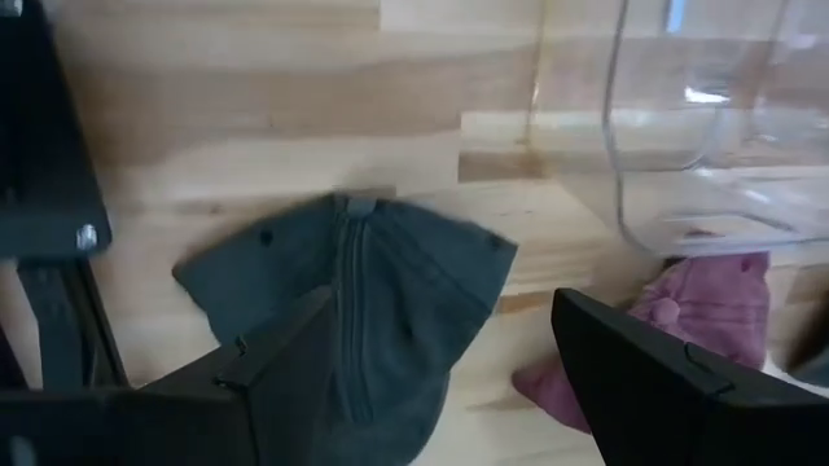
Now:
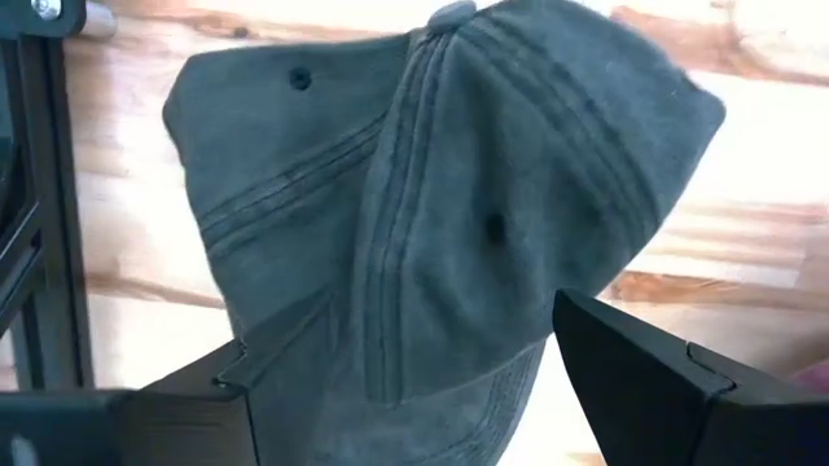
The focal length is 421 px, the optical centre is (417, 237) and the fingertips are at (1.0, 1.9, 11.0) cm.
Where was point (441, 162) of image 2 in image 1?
[372, 300]
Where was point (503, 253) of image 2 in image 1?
[415, 343]
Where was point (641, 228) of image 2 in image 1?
[484, 317]
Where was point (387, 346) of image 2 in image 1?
[361, 398]
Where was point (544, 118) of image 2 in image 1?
[425, 280]
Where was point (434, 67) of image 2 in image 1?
[358, 245]
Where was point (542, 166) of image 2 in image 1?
[428, 301]
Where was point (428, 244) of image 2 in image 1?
[375, 348]
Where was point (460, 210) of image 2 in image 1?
[388, 325]
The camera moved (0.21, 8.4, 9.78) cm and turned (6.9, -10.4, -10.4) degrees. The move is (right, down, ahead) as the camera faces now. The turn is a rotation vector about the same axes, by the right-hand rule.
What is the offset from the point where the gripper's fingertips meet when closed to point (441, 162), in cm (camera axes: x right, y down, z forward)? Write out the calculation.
Match in image 1: (372, 300)
Lens distortion: small
Without the rotation = (372, 300) rotated by (-6.9, 10.4, 10.4) degrees = (433, 350)
Parallax in y = 350 - 162 = 188 px
Pixels from centre = 350 - 237 = 113 px
Depth = (focal length * move down - pixels from centre * move ahead) / parallax = (421 * 8.4 - 113 * 9.78) / 188 = (3536.4 - 1105.14) / 188 = 2431.26 / 188 = 12.9 cm
Right of the camera = (x - centre x) * depth / focal length = (441 - 417) * 12.9 / 421 = 0.7 cm
Down from the camera = (y - centre y) * depth / focal length = (162 - 237) * 12.9 / 421 = -2.3 cm
From the fingertips = (right, down, depth) - fingertips = (0.7, -2.3, 12.9) - (1.0, 1.9, 11.0) = (-0.3, -4.2, 1.9) cm
Between the fingers? no
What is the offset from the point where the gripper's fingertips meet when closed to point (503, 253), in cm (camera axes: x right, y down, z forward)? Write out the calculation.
Match in image 1: (415, 343)
Lens distortion: small
Without the rotation = (415, 343) rotated by (-6.9, 10.4, 10.4) degrees = (468, 405)
Parallax in y = 405 - 253 = 152 px
Pixels from centre = 405 - 237 = 168 px
Depth = (focal length * move down - pixels from centre * move ahead) / parallax = (421 * 8.4 - 168 * 9.78) / 152 = (3536.4 - 1643.04) / 152 = 1893.36 / 152 = 12.5 cm
Right of the camera = (x - centre x) * depth / focal length = (503 - 417) * 12.5 / 421 = 2.6 cm
Down from the camera = (y - centre y) * depth / focal length = (253 - 237) * 12.5 / 421 = 0.5 cm
From the fingertips = (right, down, depth) - fingertips = (2.6, 0.5, 12.5) - (1.0, 1.9, 11.0) = (1.6, -1.4, 1.5) cm
Between the fingers? no
